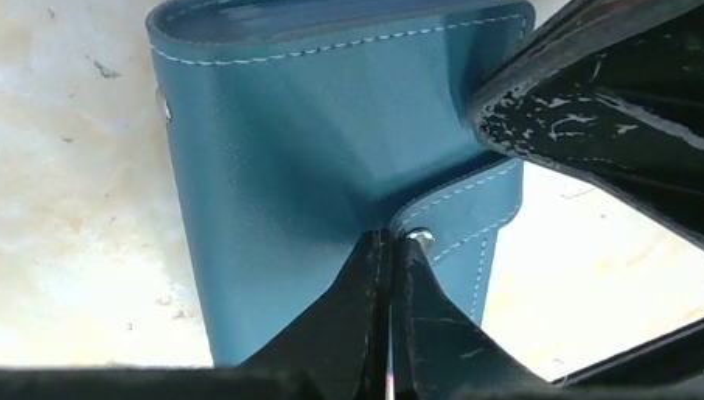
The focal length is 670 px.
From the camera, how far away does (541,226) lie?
0.20m

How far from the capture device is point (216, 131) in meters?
0.12

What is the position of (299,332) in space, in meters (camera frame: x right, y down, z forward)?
(-0.007, 0.018, 0.092)

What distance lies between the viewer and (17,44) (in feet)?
0.42

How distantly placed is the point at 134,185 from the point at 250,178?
3.6 centimetres

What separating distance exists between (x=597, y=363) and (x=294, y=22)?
0.19 meters

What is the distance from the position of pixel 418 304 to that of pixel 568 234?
0.11 meters

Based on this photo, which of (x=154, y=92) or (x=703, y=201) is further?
(x=154, y=92)

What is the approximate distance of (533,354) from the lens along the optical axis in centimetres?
23.7

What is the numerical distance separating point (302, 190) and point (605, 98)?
62mm

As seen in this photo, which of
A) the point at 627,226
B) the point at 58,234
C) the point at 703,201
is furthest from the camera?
the point at 627,226

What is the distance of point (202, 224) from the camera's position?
13.9 cm

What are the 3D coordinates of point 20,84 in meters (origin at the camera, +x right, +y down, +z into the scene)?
(-0.064, -0.022, 0.132)

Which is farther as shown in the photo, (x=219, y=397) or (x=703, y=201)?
(x=703, y=201)

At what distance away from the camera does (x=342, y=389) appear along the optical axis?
71 millimetres

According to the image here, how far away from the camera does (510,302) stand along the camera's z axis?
0.21m

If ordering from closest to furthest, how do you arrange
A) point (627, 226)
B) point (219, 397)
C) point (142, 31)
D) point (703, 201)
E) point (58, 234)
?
point (219, 397) → point (703, 201) → point (142, 31) → point (58, 234) → point (627, 226)

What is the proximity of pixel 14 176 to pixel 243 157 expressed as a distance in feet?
0.17

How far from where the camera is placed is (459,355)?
83mm

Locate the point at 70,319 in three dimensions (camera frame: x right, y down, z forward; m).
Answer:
(-0.071, 0.030, 0.175)

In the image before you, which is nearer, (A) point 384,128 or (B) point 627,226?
(A) point 384,128

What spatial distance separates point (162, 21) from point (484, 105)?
0.06 meters

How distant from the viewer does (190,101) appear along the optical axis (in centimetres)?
12.0
